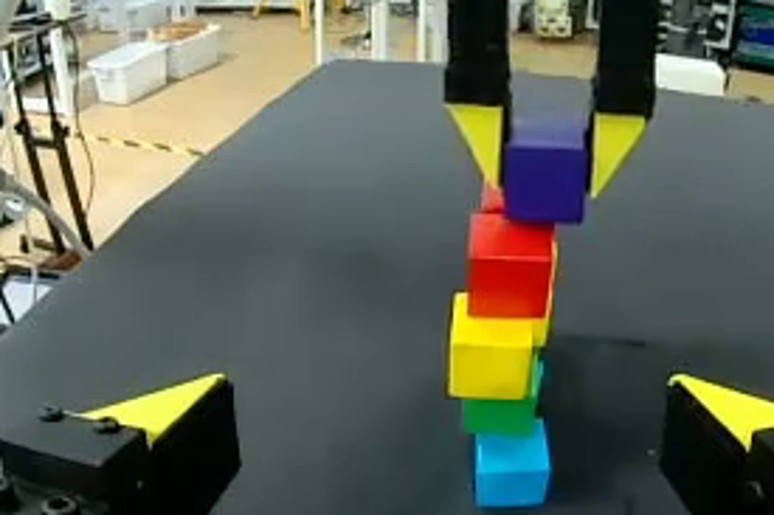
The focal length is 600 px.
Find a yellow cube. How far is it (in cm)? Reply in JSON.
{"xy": [488, 350], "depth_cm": 21.1}
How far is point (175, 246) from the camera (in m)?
0.40
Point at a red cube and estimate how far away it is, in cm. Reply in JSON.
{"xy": [505, 251], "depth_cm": 21.3}
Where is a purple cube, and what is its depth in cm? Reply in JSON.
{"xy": [550, 153], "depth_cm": 20.8}
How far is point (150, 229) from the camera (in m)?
0.41
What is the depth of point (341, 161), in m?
0.53
